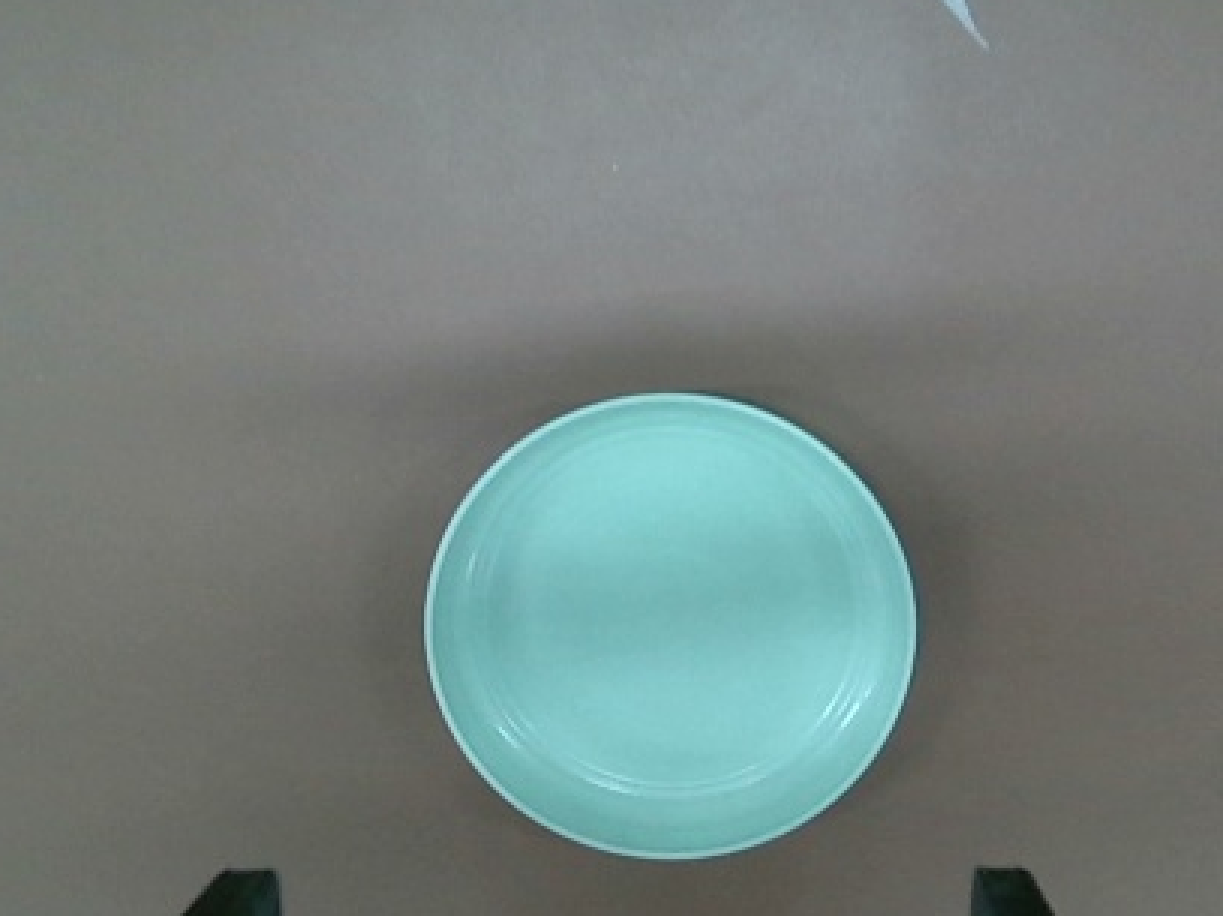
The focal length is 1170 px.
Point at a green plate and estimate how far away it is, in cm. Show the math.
Location: (671, 590)
Edge pixels: (503, 458), (841, 795)
Size in the image = √((841 − 503)² + (795 − 458)²) = 477 px
Real size ≈ 19.9 cm
Depth = focal length × real size / size in the image = 1170 × 19.9 / 477 = 48.8 cm
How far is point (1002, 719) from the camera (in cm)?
50.6
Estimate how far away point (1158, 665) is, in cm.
50.1
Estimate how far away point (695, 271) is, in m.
0.47
